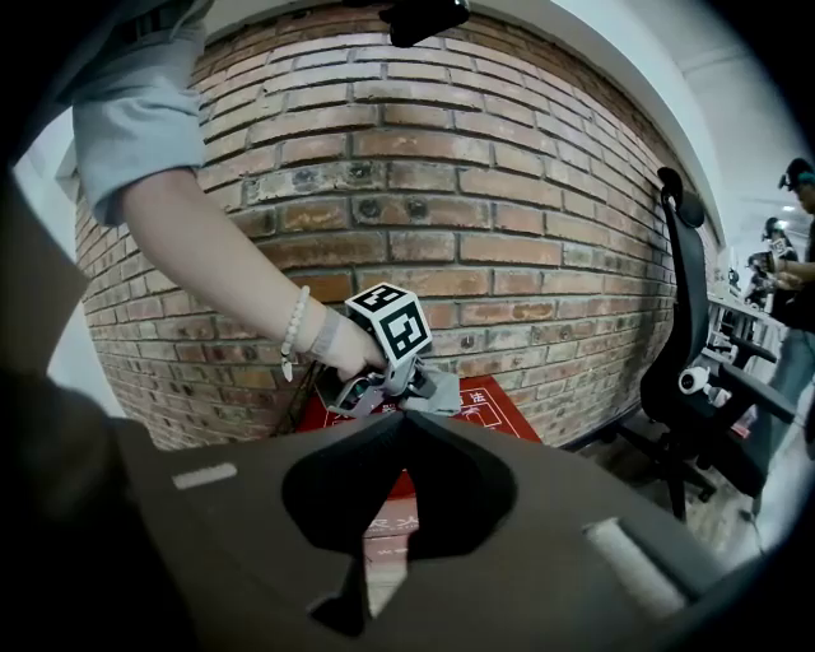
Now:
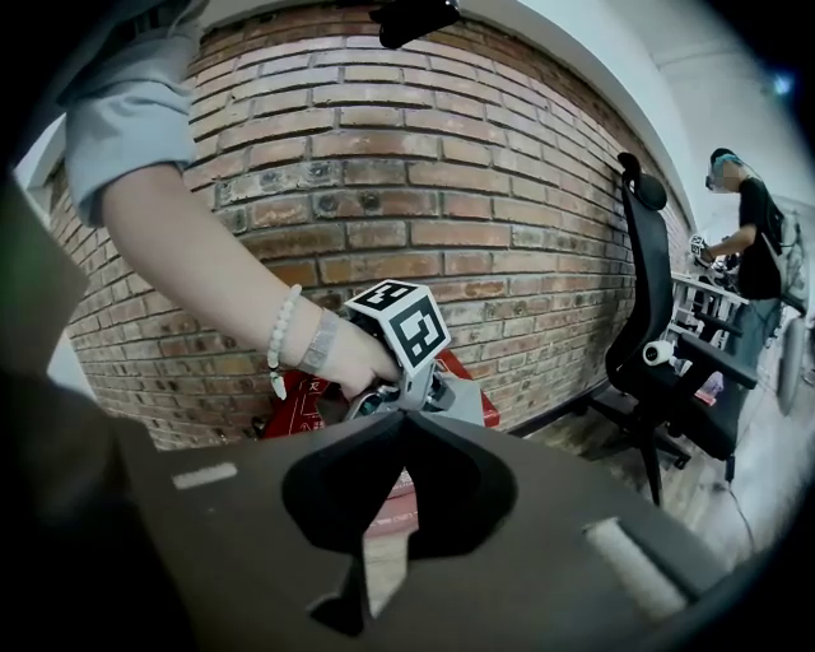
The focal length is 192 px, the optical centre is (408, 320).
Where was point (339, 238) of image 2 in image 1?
[380, 248]
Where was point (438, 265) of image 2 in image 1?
[487, 283]
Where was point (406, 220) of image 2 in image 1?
[456, 232]
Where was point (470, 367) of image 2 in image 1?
[510, 394]
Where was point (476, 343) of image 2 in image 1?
[519, 369]
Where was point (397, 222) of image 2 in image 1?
[446, 233]
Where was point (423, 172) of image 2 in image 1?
[475, 179]
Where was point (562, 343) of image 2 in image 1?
[600, 368]
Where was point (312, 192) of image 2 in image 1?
[352, 195]
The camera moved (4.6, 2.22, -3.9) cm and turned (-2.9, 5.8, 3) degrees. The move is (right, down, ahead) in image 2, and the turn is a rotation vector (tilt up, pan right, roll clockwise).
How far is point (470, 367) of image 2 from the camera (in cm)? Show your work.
Match in image 1: (510, 394)
Lens distortion: too large to triangulate
Depth ≈ 50.2 cm
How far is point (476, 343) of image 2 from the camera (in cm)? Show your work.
Match in image 1: (519, 369)
Lens distortion: too large to triangulate
Depth ≈ 48.3 cm
